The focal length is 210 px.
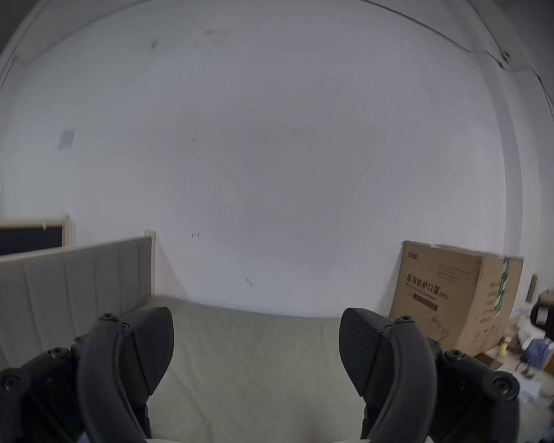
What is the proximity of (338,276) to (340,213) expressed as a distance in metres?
0.363

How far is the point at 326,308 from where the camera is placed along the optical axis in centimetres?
114.9

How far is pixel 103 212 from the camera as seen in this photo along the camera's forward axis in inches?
42.29

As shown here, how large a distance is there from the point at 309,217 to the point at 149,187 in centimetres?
96.7

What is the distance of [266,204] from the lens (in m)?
1.119

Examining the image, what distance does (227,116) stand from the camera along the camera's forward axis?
3.582 ft

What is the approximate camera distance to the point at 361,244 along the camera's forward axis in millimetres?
1147

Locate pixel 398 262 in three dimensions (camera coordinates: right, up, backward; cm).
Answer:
(77.0, -25.6, -116.1)

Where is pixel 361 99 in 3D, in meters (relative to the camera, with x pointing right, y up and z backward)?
(0.558, 0.771, -1.113)

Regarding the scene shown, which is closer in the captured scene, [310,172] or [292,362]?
[292,362]

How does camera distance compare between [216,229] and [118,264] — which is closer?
[118,264]

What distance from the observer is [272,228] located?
3.690 feet

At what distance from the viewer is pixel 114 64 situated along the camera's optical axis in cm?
101.6

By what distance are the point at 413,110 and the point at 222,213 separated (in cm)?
146.4

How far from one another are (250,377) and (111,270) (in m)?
0.700

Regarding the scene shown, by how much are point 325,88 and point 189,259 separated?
1324 mm

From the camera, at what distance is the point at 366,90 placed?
1111 mm

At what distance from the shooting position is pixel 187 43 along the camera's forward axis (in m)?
1.053

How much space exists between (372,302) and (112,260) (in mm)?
1420

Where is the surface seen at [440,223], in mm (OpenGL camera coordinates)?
(1136, -20, -1163)

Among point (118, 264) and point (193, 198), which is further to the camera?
point (193, 198)
